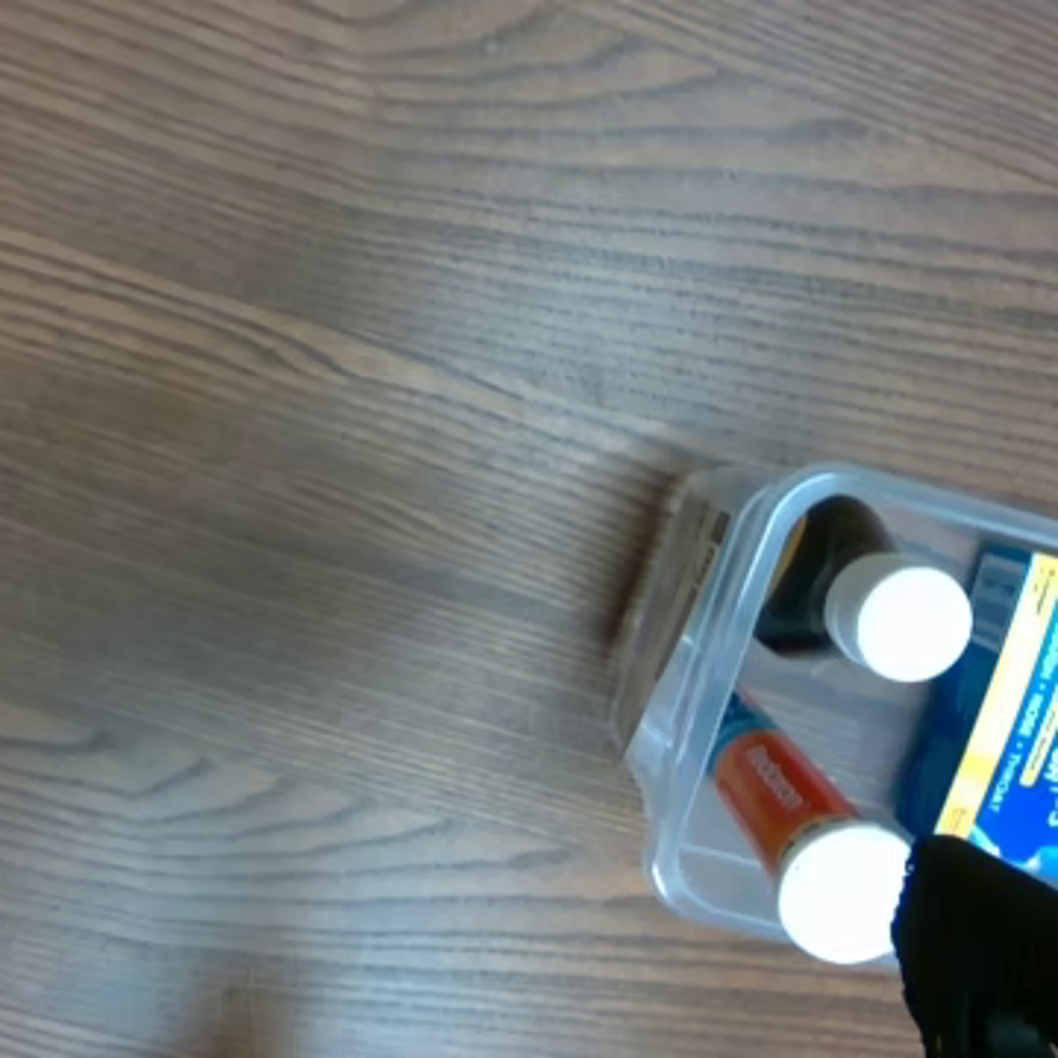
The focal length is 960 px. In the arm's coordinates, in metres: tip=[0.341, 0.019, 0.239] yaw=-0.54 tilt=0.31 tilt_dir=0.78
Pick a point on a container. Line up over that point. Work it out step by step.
Container: at (692, 656)
Going straight down, the gripper lands at: (381, 516)
Gap right in the picture ≈ 0.086 m
Gap up in the picture ≈ -0.028 m
Picture right, in the arm's axes = (cos(yaw), sin(yaw)) = (cos(-0.54), sin(-0.54)) = (0.858, -0.514)
Picture up, in the arm's axes = (-sin(yaw), cos(yaw)) = (0.514, 0.858)
Move = gap right × picture right + gap up × picture up = 0.086 × (0.858, -0.514) + (-0.028) × (0.514, 0.858) = (0.059, -0.068) m
New position = tip + move = (0.341, 0.019) + (0.059, -0.068) = (0.400, -0.049) m
Length of the move = √(0.059² + (-0.068)²) = 0.090 m
Lined up before moving (within 0.02 m)? 0.090 ≥ 0.02, so no
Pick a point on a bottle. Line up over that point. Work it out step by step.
Bottle: at (868, 603)
Going straight down, the gripper lands at: (381, 516)
Gap right in the picture ≈ 0.118 m
Gap up in the picture ≈ -0.005 m
Picture right, in the arm's axes = (cos(yaw), sin(yaw)) = (cos(-0.54), sin(-0.54)) = (0.858, -0.514)
Picture up, in the arm's axes = (-sin(yaw), cos(yaw)) = (0.514, 0.858)
Move = gap right × picture right + gap up × picture up = 0.118 × (0.858, -0.514) + (-0.005) × (0.514, 0.858) = (0.099, -0.065) m
New position = tip + move = (0.341, 0.019) + (0.099, -0.065) = (0.440, -0.046) m
Length of the move = √(0.099² + (-0.065)²) = 0.118 m
Lined up before moving (within 0.02 m)? 0.118 ≥ 0.02, so no
